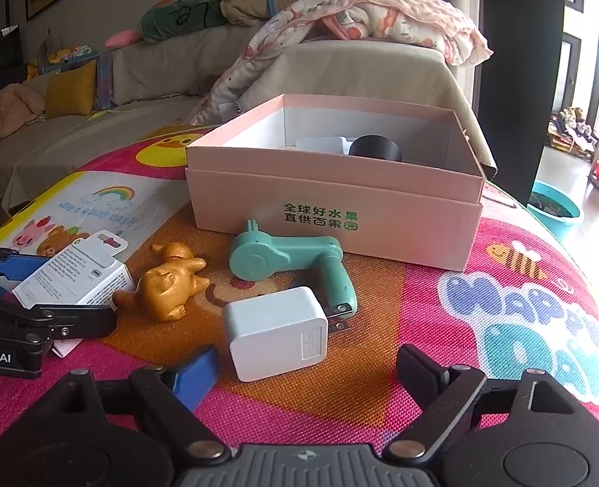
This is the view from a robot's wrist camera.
1. Which one's nearer, the white charger at pixel 276,332 or the open pink box at pixel 334,229?
A: the white charger
B: the open pink box
A
2. Pick the nearer of the spot at 33,134 and the spot at 99,181.
A: the spot at 99,181
B: the spot at 33,134
A
3. how far is the open pink box at pixel 334,229 from the spot at 247,223 in real life
A: 3.8 cm
B: 5.8 cm
B
